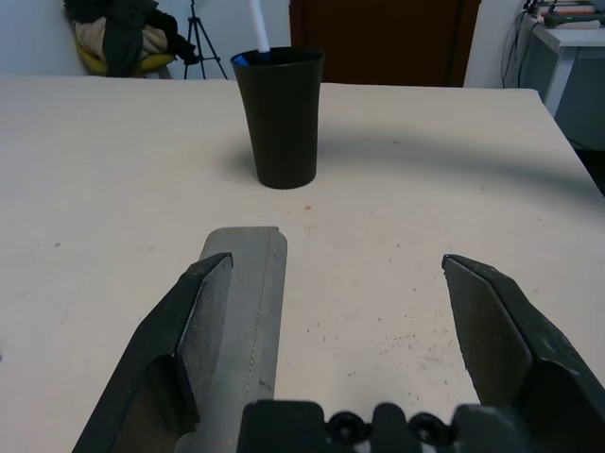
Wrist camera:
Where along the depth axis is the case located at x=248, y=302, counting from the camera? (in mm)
about 206 mm
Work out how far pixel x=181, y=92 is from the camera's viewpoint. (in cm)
about 67.2 cm
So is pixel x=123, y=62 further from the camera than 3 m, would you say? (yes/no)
no
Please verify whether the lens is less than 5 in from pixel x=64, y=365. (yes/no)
no
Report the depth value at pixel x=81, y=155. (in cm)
about 45.4 cm
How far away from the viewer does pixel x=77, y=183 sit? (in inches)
about 15.5 in
